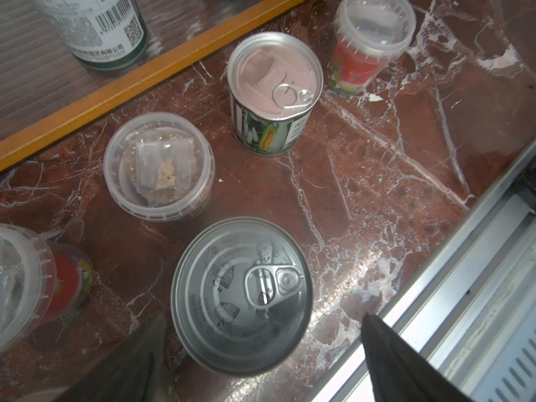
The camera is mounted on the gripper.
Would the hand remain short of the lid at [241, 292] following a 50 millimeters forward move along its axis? No.
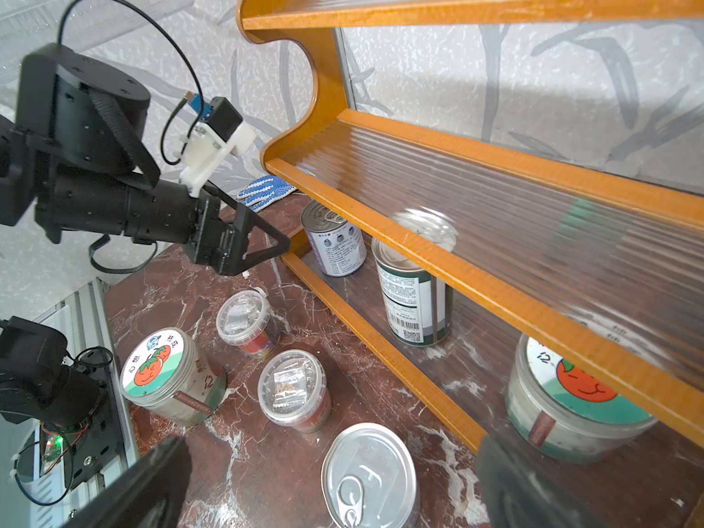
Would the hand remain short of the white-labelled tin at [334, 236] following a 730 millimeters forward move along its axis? No.
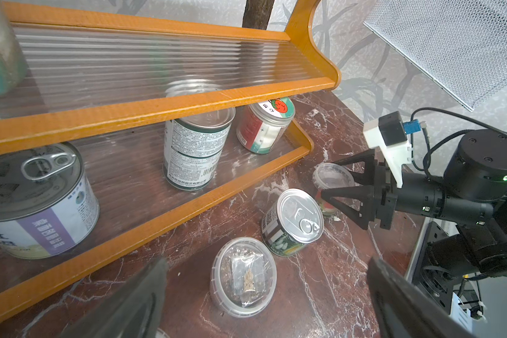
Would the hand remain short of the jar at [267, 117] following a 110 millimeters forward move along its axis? Yes.
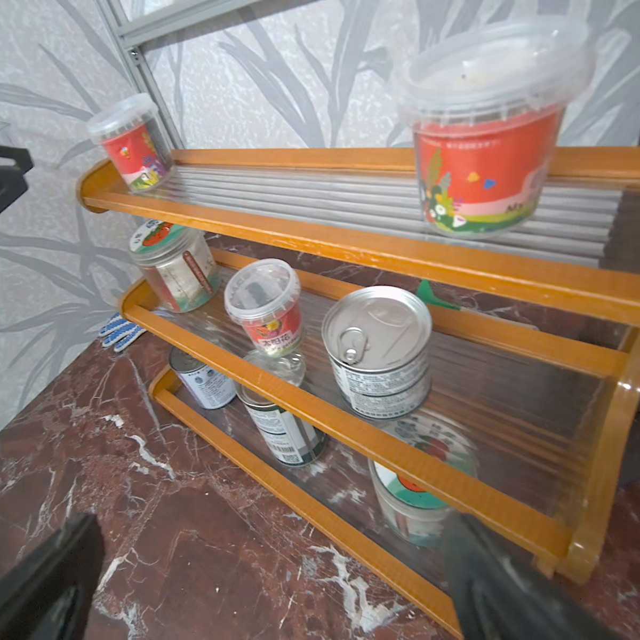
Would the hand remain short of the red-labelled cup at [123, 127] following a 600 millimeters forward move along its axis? No.
